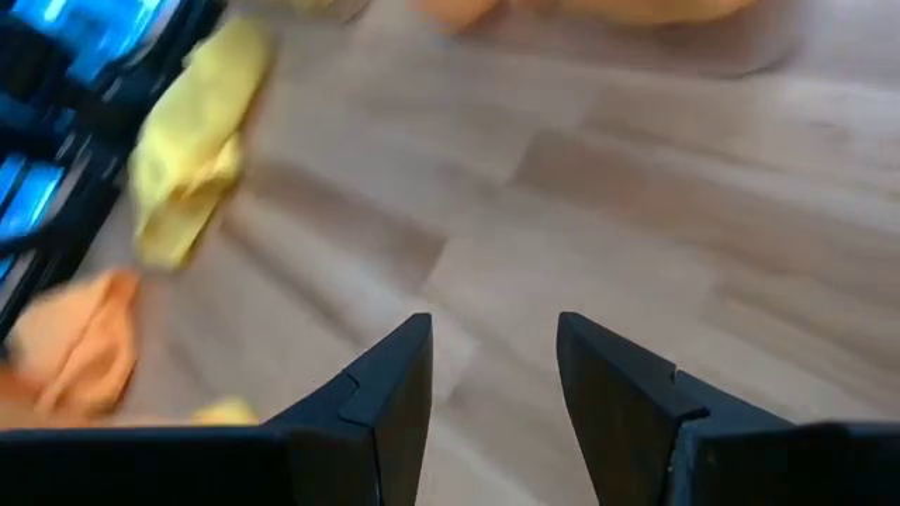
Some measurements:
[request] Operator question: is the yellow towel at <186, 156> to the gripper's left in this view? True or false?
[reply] true
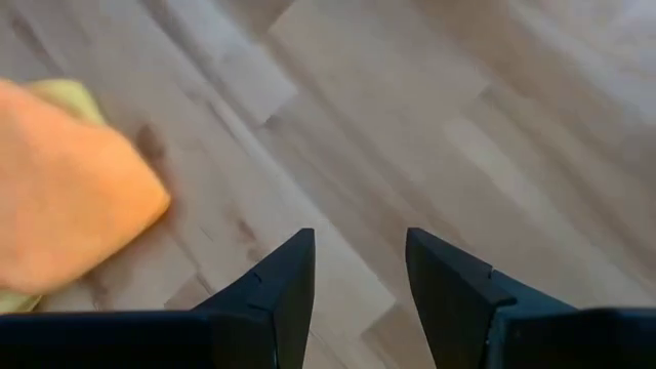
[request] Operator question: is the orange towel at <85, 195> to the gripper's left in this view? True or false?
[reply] true
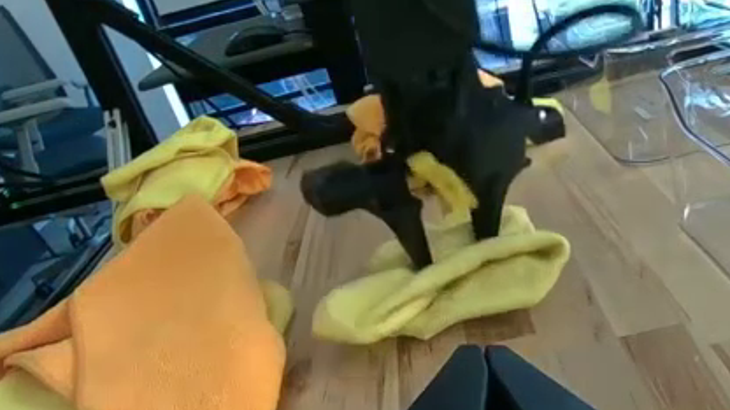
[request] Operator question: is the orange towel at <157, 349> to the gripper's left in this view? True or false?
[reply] true
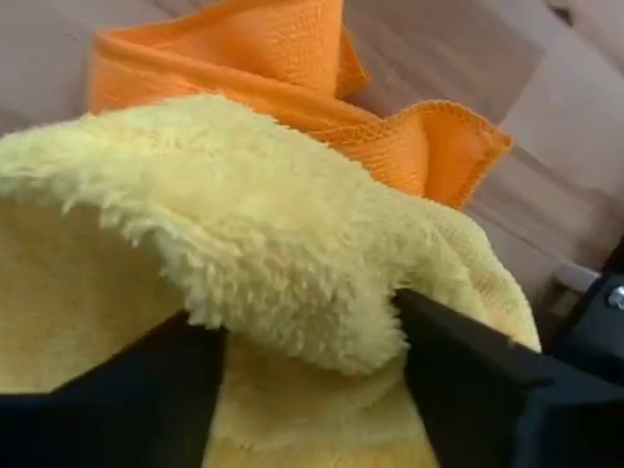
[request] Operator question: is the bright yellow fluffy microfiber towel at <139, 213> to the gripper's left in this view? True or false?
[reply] true
